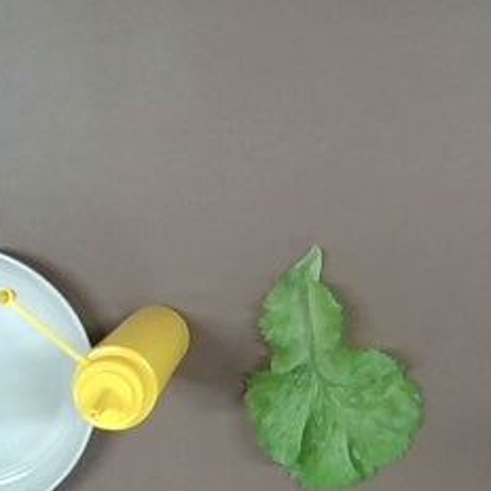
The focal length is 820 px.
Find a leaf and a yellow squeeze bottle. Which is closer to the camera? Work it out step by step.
Leaf: pixel (335, 407), depth ≈ 57.6 cm
Yellow squeeze bottle: pixel (128, 367), depth ≈ 43.9 cm
Compare the depths: 43.9 < 57.6
Closer to the camera: yellow squeeze bottle
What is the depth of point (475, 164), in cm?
57.4
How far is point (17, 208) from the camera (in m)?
0.579
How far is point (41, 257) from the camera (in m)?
0.582
